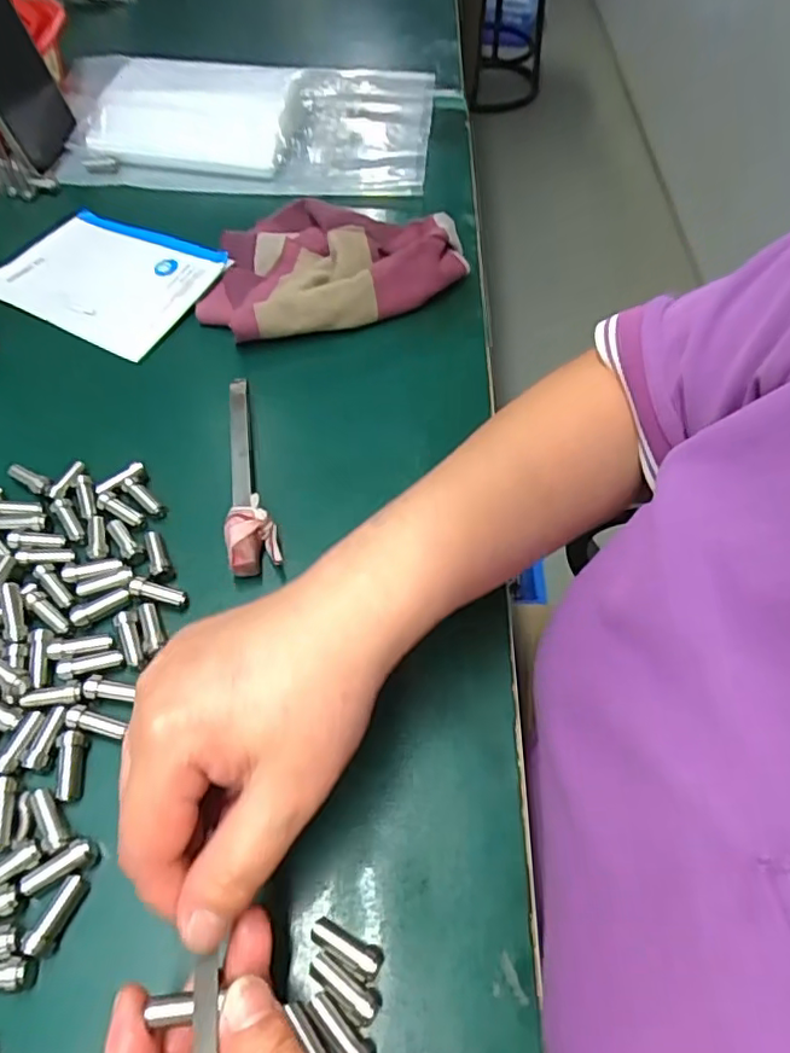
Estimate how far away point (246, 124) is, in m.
0.536
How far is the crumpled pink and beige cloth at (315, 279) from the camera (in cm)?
45.1
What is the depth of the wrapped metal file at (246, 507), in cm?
36.3
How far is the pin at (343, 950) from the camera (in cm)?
24.2
